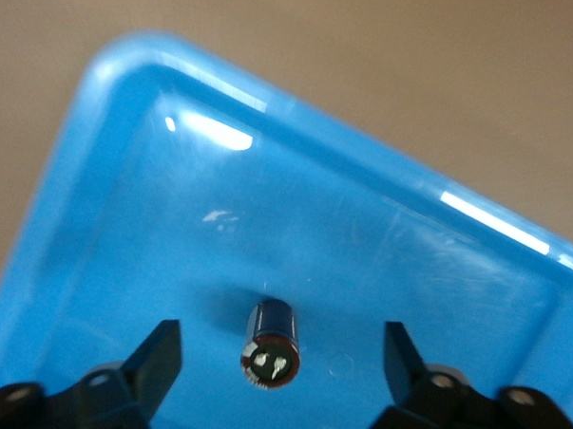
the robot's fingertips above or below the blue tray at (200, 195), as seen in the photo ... below
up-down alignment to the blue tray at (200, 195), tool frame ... 6.3cm up
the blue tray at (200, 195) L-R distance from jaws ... 5.1cm to the left
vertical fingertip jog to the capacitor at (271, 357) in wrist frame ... 1.6cm down
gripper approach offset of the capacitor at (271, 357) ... 1.8cm
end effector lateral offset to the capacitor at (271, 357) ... 0.7cm to the left
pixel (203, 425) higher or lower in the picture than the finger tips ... lower
